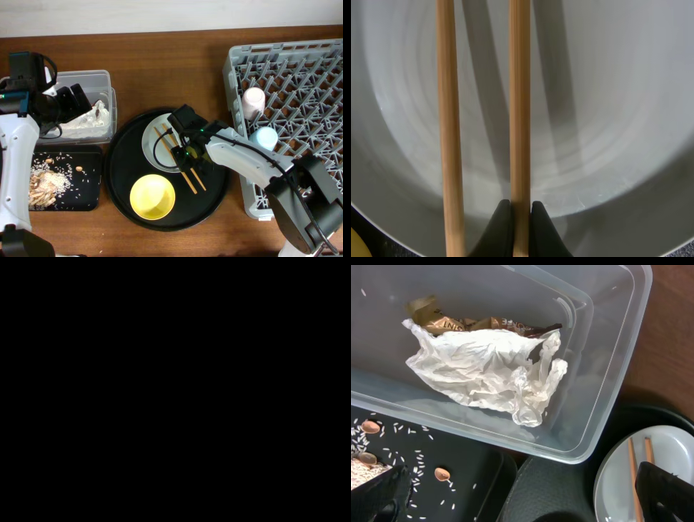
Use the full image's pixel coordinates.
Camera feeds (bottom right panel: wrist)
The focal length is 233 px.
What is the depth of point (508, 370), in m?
0.248
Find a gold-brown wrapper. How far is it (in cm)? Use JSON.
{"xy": [461, 323], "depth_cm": 22.6}
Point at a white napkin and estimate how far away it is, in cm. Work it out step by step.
Location: (490, 365)
Edges: (411, 368), (561, 379)
Apparent size = √((561 - 411)² + (379 - 368)²) = 150 px
Physical size ≈ 15.9 cm
Distance from the camera = focal length × physical size / apparent size = 233 × 15.9 / 150 = 24.7 cm
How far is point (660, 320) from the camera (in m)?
0.326
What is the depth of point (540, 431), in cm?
27.9
